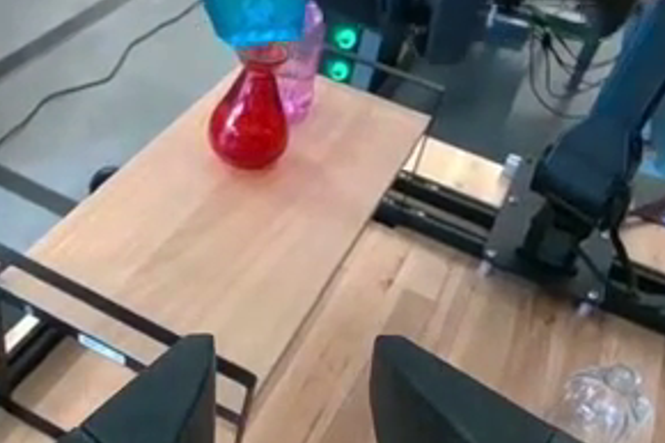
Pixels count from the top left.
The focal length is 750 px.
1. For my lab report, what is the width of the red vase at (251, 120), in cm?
About 6.2 cm, judging by the image.
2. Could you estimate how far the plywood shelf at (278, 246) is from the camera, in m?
Depth: 0.571 m.
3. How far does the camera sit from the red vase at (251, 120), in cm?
Around 61.3 cm.
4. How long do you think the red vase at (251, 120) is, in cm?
close to 8.7 cm
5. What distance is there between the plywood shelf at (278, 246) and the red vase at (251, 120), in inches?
Looks like 4.5 in.
